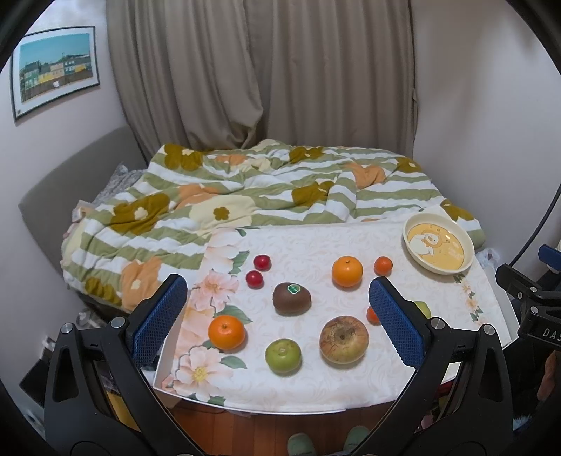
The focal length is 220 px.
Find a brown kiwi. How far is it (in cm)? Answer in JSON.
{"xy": [292, 298], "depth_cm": 33.0}
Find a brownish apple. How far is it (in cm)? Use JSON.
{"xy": [344, 339], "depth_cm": 24.7}
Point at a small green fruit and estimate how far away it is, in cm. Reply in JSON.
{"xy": [283, 355], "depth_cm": 24.6}
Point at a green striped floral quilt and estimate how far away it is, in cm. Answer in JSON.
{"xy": [245, 196], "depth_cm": 91.0}
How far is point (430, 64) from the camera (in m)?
0.841
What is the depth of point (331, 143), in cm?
151.1
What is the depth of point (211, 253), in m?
0.471
